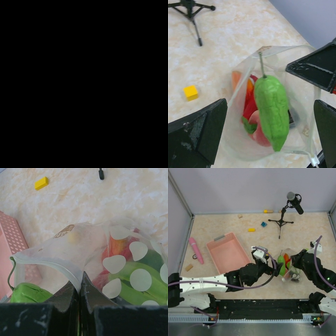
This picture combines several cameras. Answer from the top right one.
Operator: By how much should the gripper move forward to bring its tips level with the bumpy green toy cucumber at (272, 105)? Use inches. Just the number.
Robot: 0.8
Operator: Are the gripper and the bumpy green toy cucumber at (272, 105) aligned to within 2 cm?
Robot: no
